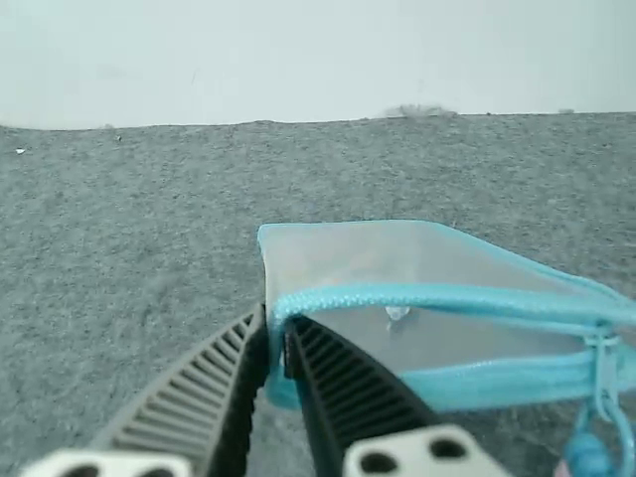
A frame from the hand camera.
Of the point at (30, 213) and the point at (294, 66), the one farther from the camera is the point at (294, 66).
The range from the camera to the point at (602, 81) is forty-six centimetres.
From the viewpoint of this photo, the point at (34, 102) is forty-seven centimetres away.
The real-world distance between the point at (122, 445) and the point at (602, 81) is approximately fifty-five centimetres.
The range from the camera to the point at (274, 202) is thirty-seven centimetres.
